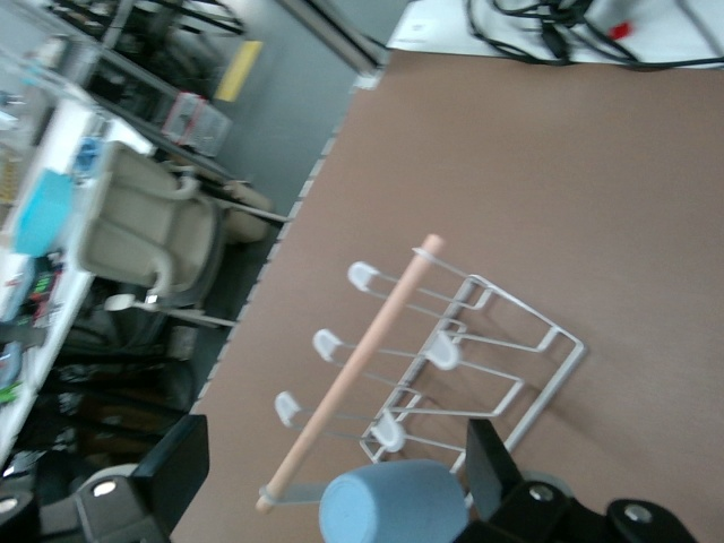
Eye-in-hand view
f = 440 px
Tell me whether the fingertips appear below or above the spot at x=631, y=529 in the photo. Above
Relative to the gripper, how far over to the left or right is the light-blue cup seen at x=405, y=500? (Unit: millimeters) Right: 38 mm
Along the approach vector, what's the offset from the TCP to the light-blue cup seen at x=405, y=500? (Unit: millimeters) About 127 mm
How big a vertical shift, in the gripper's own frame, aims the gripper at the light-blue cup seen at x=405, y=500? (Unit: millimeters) Down: 103 mm
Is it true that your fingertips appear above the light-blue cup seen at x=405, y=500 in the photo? Yes
